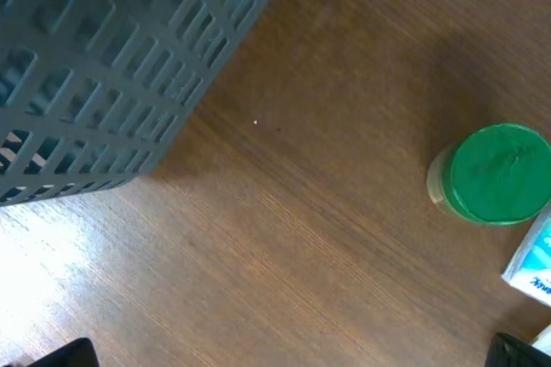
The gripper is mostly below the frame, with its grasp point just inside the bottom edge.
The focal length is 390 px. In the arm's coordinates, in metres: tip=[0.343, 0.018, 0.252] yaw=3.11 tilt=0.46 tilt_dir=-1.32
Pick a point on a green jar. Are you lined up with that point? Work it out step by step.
Green jar: pixel (492, 177)
Spot straight below the gripper: (334, 251)
Offset right in the picture ≈ 0.104 m
Offset up in the picture ≈ 0.058 m
Picture right, in the arm's axes = (cos(yaw), sin(yaw)) = (cos(3.11), sin(3.11)) = (-1.000, 0.032)
Picture up, in the arm's axes = (-sin(yaw), cos(yaw)) = (-0.032, -1.000)
Move = offset right * picture right + offset up * picture up = 0.104 * (-1.000, 0.032) + 0.058 * (-0.032, -1.000) = (-0.106, -0.055) m
New position = tip + move = (0.343, 0.018) + (-0.106, -0.055) = (0.237, -0.037) m
Distance to move = sqrt((-0.106)^2 + (-0.055)^2) = 0.119 m
Lined up (within 0.02 m)? 0.119 >= 0.02, so no
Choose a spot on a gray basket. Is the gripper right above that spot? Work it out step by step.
Gray basket: pixel (58, 84)
Spot straight below the gripper: (334, 251)
Offset right in the picture ≈ -0.127 m
Offset up in the picture ≈ 0.096 m
Picture right, in the arm's axes = (cos(yaw), sin(yaw)) = (cos(3.11), sin(3.11)) = (-1.000, 0.032)
Picture up, in the arm's axes = (-sin(yaw), cos(yaw)) = (-0.032, -1.000)
Move = offset right * picture right + offset up * picture up = -0.127 * (-1.000, 0.032) + 0.096 * (-0.032, -1.000) = (0.124, -0.100) m
New position = tip + move = (0.343, 0.018) + (0.124, -0.100) = (0.467, -0.082) m
Distance to move = sqrt(0.124^2 + (-0.100)^2) = 0.159 m
Lined up (within 0.02 m)? 0.159 >= 0.02, so no
